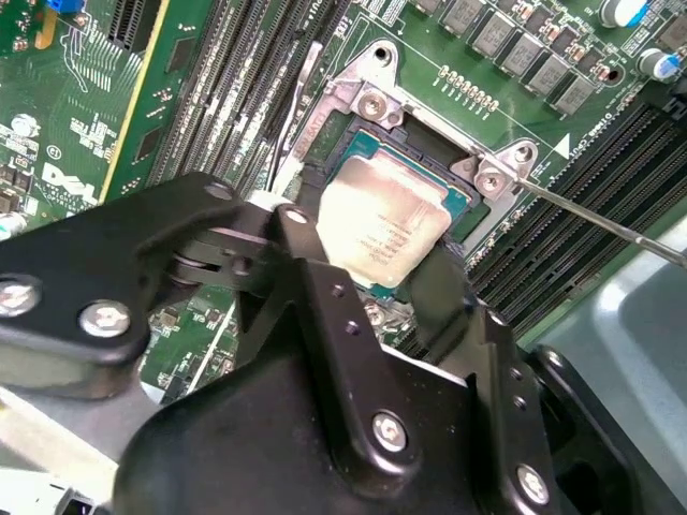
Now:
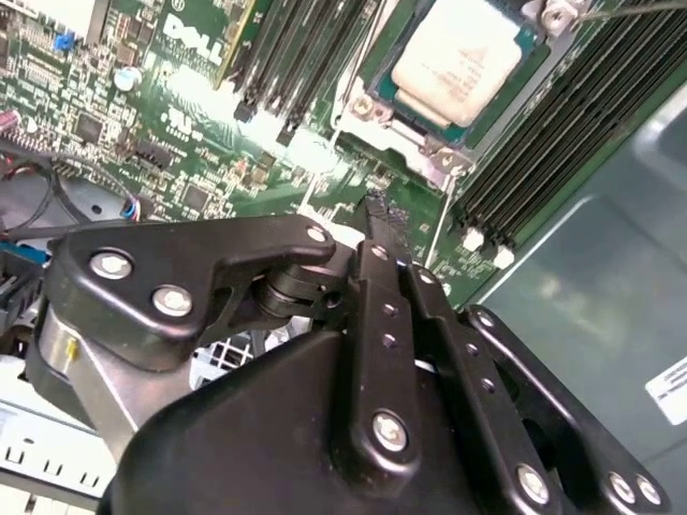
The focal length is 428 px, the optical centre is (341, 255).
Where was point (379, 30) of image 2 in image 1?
[285, 187]
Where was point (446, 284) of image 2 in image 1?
hidden
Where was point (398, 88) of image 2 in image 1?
hidden
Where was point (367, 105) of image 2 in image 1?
hidden
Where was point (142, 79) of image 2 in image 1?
[31, 224]
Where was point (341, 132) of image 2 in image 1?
hidden
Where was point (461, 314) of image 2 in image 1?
on the gripper
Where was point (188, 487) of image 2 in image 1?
on the gripper
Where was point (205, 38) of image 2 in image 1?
[93, 187]
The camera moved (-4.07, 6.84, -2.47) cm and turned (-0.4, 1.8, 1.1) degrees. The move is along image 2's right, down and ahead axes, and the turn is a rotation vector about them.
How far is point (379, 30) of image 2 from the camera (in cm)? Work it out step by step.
In image 1: (285, 187)
Lens distortion: small
With the camera's turn undone = (285, 187) rotated by (0.4, -1.8, -1.1) degrees = (270, 185)
Disparity in y = 185 − 30 = 155 px
Pixels from centre = 185 − 255 = -70 px
Depth = (focal length × move down − pixels from centre × move ahead) ÷ disparity = (428 × 6.84 − (-70) × (-2.47)) ÷ 155 = (2927.52 − 172.9) ÷ 155 = 2754.62 ÷ 155 = 17.8 cm
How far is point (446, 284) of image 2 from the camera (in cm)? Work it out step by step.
In image 1: hidden, so can't triangulate
Depth by eye ≈ 24.7 cm
